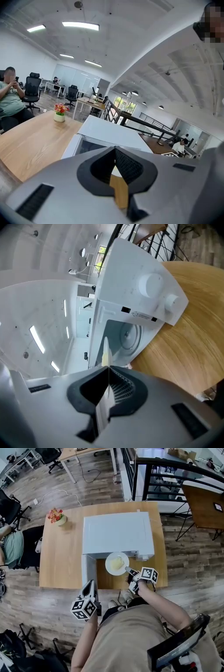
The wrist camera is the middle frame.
Out of pixel (x=157, y=344) and the bare turntable near (x=130, y=334), closest to the camera is pixel (x=157, y=344).
Looking at pixel (x=147, y=289) and pixel (x=164, y=345), what sits nearer the lens is pixel (x=147, y=289).
Pixel (x=167, y=337) is at a depth of 20.8 centimetres.
The real-world distance between pixel (x=131, y=279) and the bare turntable near (x=130, y=334) is approximately 29.7 centimetres.
